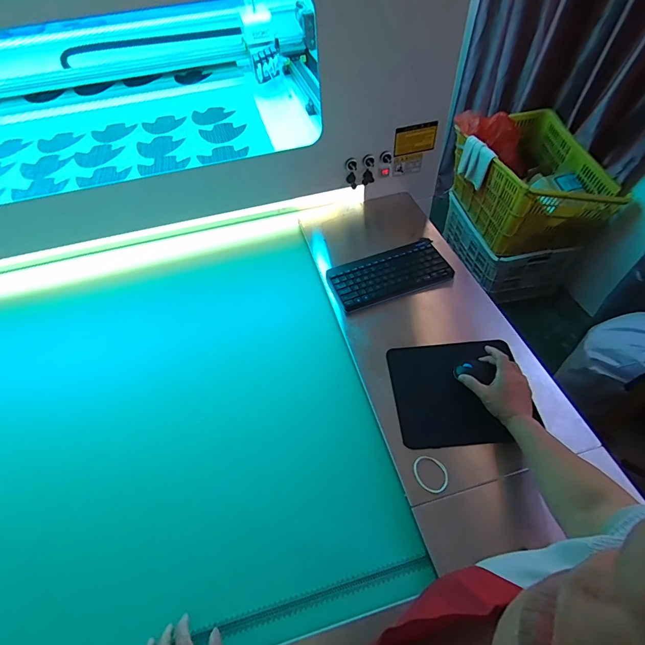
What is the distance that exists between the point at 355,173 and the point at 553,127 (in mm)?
1318

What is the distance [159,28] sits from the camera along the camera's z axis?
1893 mm

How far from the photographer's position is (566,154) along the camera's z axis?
5.695 ft

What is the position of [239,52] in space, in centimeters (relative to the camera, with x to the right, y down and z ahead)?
(-42.9, -140.4, 191.8)

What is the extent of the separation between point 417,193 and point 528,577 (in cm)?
107.8

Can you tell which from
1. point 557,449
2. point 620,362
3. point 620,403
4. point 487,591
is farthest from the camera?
point 620,362

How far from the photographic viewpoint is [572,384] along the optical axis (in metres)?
1.279

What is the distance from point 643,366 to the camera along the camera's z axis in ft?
3.640

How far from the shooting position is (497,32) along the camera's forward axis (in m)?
1.856

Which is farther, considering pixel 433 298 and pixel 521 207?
pixel 521 207

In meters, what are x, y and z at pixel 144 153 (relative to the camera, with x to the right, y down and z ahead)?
(-0.719, -0.684, 1.489)

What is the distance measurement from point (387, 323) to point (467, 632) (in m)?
0.641

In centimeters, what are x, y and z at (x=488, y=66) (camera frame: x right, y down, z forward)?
(87.9, -135.1, 194.9)

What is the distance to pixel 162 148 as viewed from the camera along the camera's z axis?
1.506 metres

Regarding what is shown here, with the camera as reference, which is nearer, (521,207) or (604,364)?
(604,364)

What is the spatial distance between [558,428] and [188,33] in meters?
2.386

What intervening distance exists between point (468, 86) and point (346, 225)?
1539 millimetres

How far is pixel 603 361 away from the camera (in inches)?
46.84

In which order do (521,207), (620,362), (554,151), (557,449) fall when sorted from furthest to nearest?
(554,151)
(521,207)
(620,362)
(557,449)

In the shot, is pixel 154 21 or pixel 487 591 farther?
pixel 154 21

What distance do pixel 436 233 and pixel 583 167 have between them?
1.182 meters

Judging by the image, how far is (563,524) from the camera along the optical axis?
1.505 ft

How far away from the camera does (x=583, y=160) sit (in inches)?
65.87
